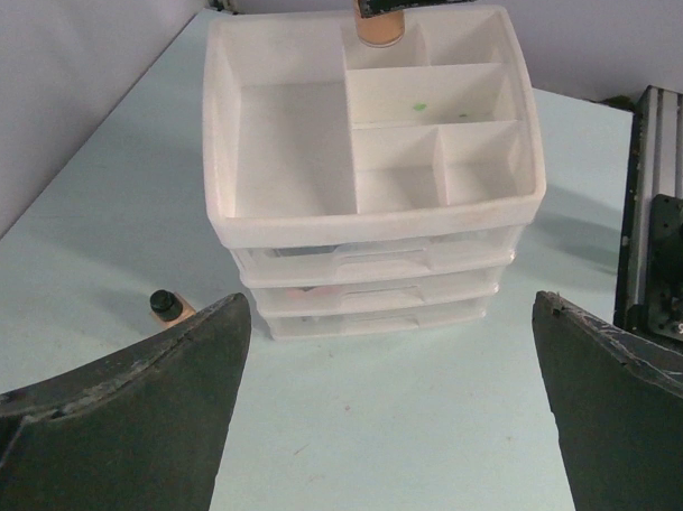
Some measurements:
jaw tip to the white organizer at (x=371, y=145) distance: 21.9 cm.
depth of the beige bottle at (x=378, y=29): 34.2 cm.
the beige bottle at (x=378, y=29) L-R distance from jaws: 1.0 cm to the left.
